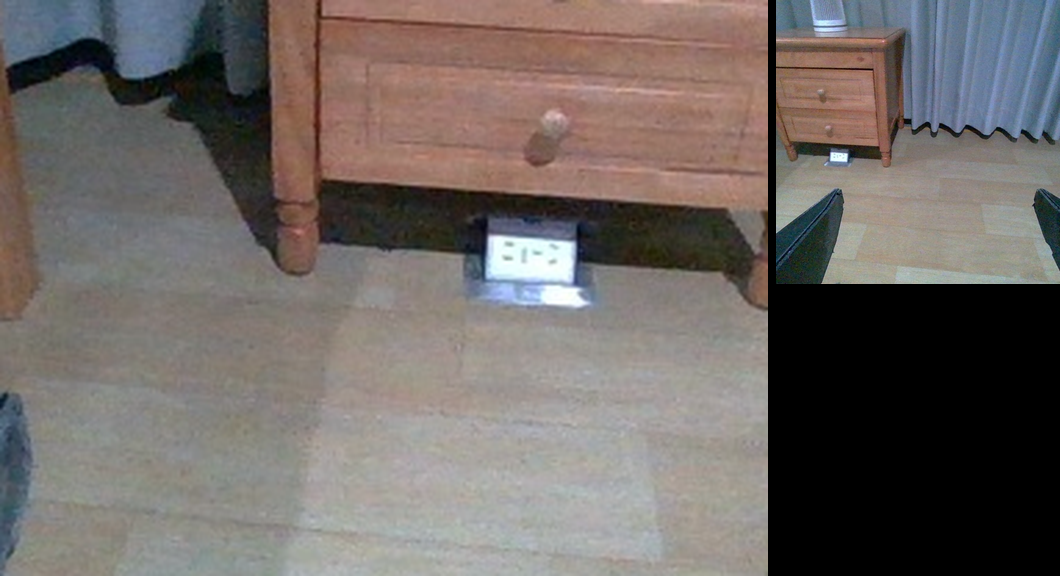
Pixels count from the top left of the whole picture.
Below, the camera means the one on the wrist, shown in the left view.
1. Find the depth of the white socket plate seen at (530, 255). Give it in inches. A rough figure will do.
40 inches
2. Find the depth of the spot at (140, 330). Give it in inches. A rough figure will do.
37 inches
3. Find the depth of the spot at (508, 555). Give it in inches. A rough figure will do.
30 inches
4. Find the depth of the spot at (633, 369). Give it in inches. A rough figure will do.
36 inches
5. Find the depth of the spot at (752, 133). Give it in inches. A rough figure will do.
34 inches
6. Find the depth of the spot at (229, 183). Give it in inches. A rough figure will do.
44 inches
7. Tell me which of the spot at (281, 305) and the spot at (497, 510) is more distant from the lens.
the spot at (281, 305)
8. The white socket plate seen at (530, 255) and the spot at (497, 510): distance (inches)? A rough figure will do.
12 inches
